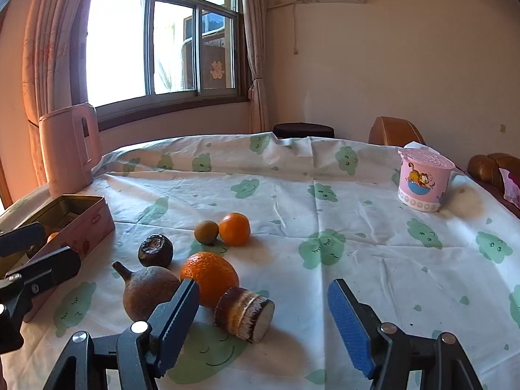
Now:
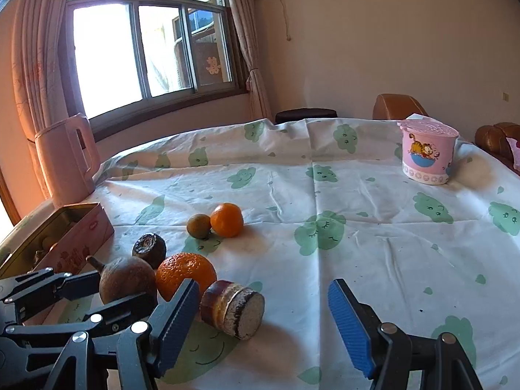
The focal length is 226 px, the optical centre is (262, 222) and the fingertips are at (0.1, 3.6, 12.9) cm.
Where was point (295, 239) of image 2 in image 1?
[299, 253]
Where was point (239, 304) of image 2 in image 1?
[255, 310]
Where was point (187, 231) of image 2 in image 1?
[194, 236]
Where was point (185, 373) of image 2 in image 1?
[196, 374]
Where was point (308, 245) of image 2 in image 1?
[312, 260]
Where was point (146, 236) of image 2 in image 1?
[154, 236]
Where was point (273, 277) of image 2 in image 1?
[280, 287]
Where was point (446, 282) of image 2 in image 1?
[433, 301]
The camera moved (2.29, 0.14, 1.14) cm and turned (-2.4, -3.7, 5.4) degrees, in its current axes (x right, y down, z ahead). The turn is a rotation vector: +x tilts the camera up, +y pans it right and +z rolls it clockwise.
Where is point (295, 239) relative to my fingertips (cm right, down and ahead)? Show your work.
In image 1: (299, 253)
Lens distortion: small
Without the rotation = (299, 253) rotated by (2.4, 3.7, -5.4) degrees = (316, 239)
Shift in x = 316 - 295 = 21 px
Pixels from centre = 316 - 262 = 54 px
Depth = (focal length * move right - pixels from centre * move ahead) / shift = (226 * 2.29 - 54 * 1.14) / 21 = (517.54 - 61.56) / 21 = 455.98 / 21 = 21.7 cm
Right of the camera = (x - centre x) * depth / focal length = (295 - 262) * 21.7 / 226 = 3.2 cm
Down from the camera = (y - centre y) * depth / focal length = (239 - 222) * 21.7 / 226 = 1.6 cm
From the fingertips = (right, down, depth) - fingertips = (3.2, 1.6, 21.7) - (0.1, 3.6, 12.9) = (3.1, -2.0, 8.8) cm
Between the fingers? no
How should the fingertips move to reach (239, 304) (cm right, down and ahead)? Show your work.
In image 1: (255, 310)
Lens distortion: small
Without the rotation = (255, 310) rotated by (2.4, 3.7, -5.4) degrees = (277, 299)
Shift in x = 277 - 239 = 38 px
Pixels from centre = 277 - 262 = 15 px
Depth = (focal length * move right - pixels from centre * move ahead) / shift = (226 * 2.29 - 15 * 1.14) / 38 = (517.54 - 17.1) / 38 = 500.44 / 38 = 13.2 cm
Right of the camera ≈ -1.4 cm
Down from the camera ≈ 5.1 cm
From the fingertips = (right, down, depth) - fingertips = (-1.4, 5.1, 13.2) - (0.1, 3.6, 12.9) = (-1.5, 1.5, 0.3) cm
Between the fingers? maybe
